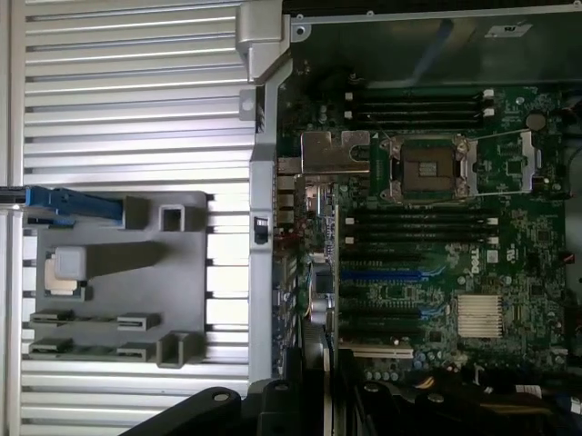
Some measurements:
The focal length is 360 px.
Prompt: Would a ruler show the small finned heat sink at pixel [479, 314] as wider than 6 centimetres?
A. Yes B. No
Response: B

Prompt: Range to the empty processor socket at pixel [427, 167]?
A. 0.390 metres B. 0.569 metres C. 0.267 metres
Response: A

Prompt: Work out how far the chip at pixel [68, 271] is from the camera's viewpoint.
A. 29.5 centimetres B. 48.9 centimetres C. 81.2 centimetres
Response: A

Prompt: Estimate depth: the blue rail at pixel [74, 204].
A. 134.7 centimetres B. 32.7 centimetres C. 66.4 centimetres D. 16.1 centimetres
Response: B

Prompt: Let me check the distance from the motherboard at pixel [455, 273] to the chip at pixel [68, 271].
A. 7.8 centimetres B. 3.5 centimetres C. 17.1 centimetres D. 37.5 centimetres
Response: D

